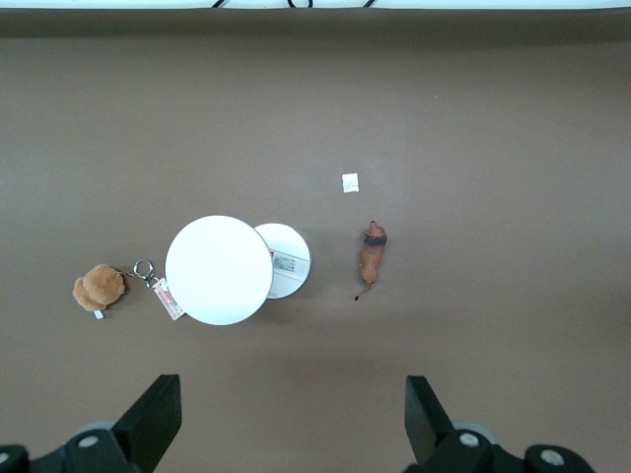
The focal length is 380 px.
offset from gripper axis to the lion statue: right 0.090 metres, up 0.002 metres
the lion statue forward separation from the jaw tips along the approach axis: 0.402 metres
